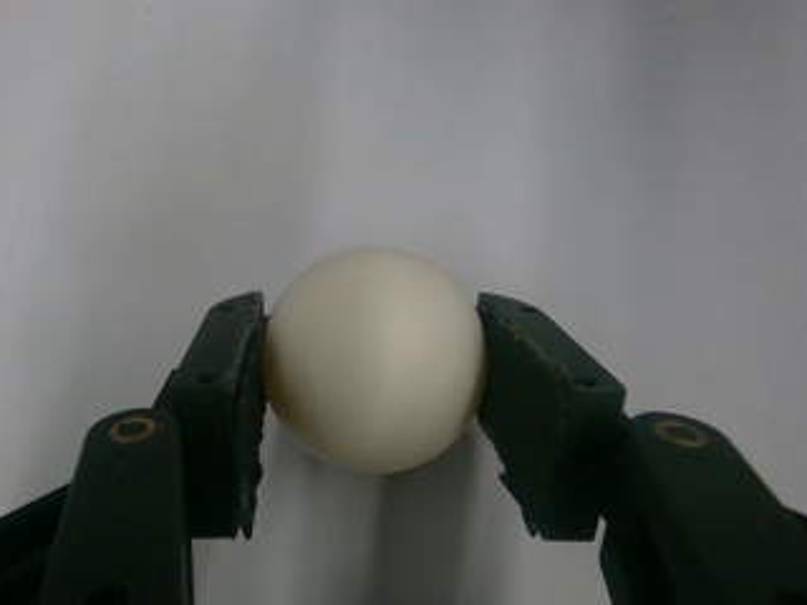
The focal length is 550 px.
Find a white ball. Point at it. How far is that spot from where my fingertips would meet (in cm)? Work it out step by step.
Where the fingertips would meet: at (369, 339), depth ≈ 11.4 cm
White ball: at (374, 361), depth ≈ 7.6 cm
Forward = object depth − fingertip depth = 7.6 − 11.4 = -3.8 cm
Right of the fingertips ≈ -0.2 cm
Down from the fingertips ≈ 0.1 cm
Total distance = √(forward² + right² + down²) = √((-3.8)² + (-0.2)² + 0.1²) = 3.8 cm
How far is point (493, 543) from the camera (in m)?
0.11
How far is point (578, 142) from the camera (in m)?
0.14
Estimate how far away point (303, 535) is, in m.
0.12
